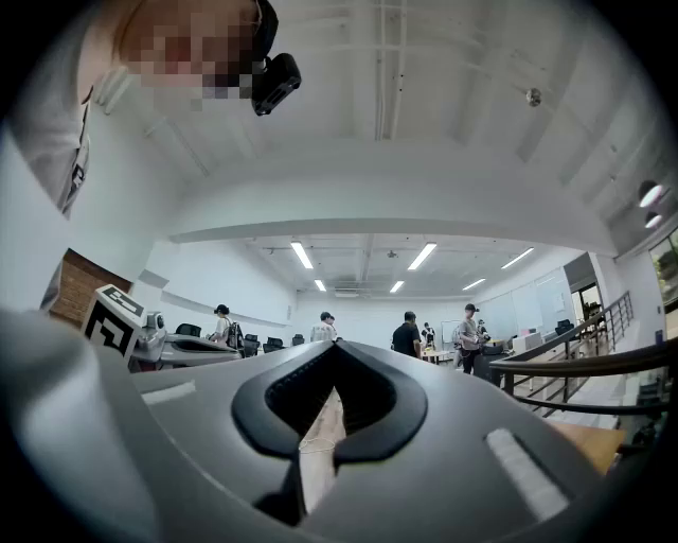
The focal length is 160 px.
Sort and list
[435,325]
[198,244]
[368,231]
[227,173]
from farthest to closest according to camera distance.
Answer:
[435,325], [198,244], [227,173], [368,231]

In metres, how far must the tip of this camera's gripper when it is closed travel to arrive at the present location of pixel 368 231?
1.381

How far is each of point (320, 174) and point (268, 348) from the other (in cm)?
312.7

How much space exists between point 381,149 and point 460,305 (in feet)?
21.620

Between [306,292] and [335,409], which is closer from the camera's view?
[335,409]

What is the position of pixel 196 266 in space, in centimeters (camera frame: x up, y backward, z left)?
(-1.3, -242.2, 264.2)

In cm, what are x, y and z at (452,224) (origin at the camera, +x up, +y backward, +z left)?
(36.9, -121.4, -101.7)

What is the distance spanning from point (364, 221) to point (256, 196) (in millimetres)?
1128

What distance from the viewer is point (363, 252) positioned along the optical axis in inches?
170.86

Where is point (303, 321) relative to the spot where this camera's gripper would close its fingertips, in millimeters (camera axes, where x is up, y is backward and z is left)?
(-2040, -5638, 1279)

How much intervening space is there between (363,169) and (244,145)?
1634 millimetres

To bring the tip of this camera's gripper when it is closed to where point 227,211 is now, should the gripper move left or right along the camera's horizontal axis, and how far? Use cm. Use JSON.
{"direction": "left", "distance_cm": 116.7}

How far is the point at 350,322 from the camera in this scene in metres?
5.589

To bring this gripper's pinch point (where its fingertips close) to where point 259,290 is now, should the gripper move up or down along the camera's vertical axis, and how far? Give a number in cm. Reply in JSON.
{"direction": "down", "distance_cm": 63.9}

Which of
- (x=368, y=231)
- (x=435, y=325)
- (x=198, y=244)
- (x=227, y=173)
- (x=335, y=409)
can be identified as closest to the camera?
(x=368, y=231)

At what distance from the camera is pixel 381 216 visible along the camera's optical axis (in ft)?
4.071

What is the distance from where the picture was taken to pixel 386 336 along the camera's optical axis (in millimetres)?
5317

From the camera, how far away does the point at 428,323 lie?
5.389 m

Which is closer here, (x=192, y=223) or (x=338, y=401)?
(x=192, y=223)

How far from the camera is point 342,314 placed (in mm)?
5721

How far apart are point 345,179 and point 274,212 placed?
2.434ft

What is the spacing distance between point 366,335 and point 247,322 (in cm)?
388.2

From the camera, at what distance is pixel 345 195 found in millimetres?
1357

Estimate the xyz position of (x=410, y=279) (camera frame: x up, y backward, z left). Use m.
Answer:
(-0.487, -5.506, -2.640)

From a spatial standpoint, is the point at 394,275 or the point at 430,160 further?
the point at 394,275

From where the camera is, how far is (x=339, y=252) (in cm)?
442.8

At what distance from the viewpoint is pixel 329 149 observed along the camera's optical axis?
1669mm
